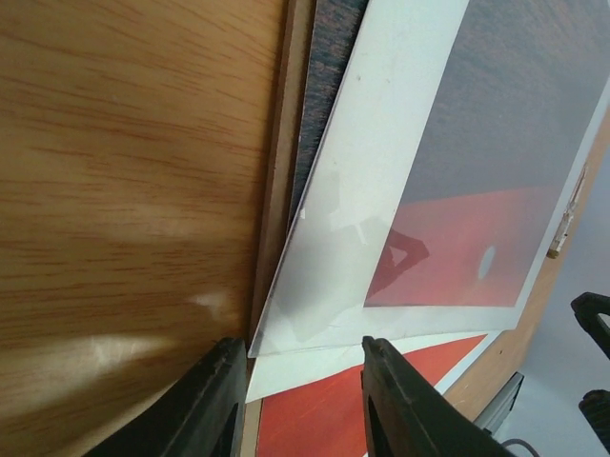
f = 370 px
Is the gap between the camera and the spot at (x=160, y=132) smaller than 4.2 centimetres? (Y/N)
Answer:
N
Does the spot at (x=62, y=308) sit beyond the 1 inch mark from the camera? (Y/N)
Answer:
Y
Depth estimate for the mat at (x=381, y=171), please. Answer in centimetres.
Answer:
12.2 centimetres
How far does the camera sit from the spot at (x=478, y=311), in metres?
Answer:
0.278 metres
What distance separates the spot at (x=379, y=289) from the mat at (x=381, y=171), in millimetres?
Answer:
50 millimetres
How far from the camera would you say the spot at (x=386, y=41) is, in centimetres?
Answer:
10.4 centimetres
